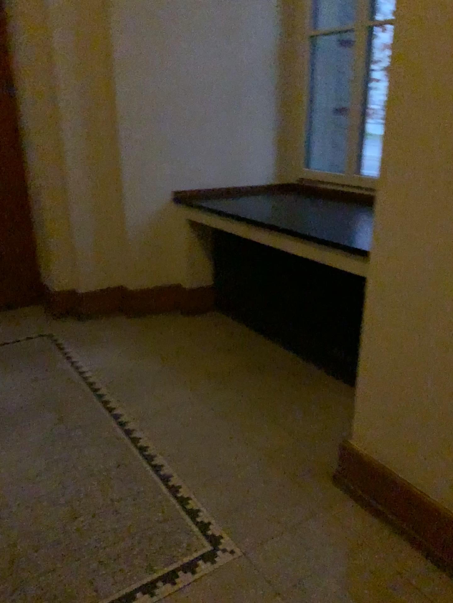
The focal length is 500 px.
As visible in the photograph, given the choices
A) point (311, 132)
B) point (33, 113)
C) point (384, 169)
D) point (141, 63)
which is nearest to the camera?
point (384, 169)

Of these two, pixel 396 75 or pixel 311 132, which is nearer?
pixel 396 75

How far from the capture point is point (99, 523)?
1944mm

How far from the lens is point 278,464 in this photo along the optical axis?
2283 millimetres

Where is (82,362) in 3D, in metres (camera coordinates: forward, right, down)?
(3.21, -0.91, 0.43)

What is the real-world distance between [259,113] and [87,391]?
2.44m

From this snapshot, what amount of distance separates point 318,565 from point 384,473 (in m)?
0.42

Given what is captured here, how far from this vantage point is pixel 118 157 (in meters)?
3.65

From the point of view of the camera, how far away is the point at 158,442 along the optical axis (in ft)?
7.95

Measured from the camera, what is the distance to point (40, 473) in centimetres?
221

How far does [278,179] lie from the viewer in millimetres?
4141

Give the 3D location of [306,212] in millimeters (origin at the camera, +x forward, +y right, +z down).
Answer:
(4008, 645, -660)

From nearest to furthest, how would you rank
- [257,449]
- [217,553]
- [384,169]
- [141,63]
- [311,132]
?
[384,169] < [217,553] < [257,449] < [141,63] < [311,132]

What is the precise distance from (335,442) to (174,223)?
7.01 feet

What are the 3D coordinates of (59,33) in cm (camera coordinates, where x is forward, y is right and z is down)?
(332, -110, -173)

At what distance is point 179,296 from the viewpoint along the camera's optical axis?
400 cm

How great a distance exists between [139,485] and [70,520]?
307 millimetres

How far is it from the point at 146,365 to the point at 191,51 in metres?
2.19

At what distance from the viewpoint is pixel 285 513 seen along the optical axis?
200 centimetres

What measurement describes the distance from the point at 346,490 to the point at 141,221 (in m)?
2.45

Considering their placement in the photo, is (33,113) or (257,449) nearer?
(257,449)

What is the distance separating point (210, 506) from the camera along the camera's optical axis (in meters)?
2.04
